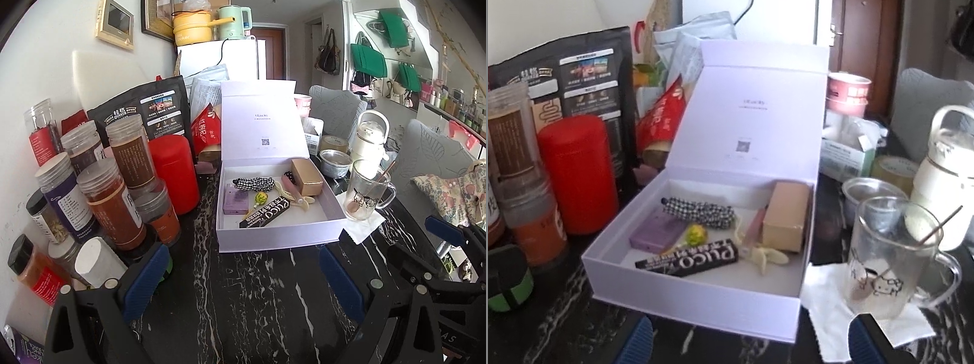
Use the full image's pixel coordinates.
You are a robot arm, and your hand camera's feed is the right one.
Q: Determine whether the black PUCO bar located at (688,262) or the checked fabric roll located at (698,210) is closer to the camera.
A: black PUCO bar
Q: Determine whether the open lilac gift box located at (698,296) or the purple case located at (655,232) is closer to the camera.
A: open lilac gift box
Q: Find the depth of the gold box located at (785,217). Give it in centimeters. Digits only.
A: 37.5
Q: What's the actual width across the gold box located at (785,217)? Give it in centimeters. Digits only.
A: 4.7
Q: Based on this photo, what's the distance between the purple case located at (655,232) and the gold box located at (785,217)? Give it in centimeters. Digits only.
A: 16.4
